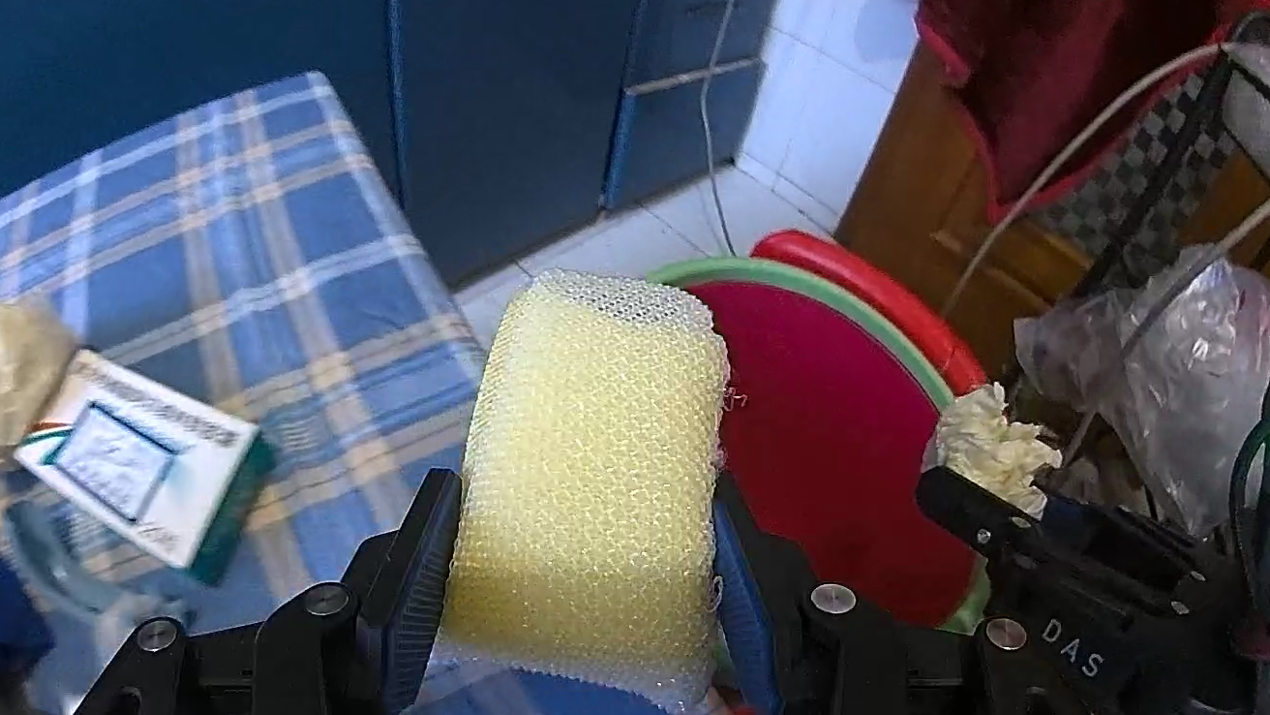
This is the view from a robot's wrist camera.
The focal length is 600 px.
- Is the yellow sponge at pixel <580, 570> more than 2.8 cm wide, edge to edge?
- yes
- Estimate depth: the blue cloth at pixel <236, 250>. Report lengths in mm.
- It's 220 mm away.
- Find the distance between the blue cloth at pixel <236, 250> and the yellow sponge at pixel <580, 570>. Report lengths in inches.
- Looks like 8.1 in.
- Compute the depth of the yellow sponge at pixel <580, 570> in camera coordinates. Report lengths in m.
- About 0.097 m.
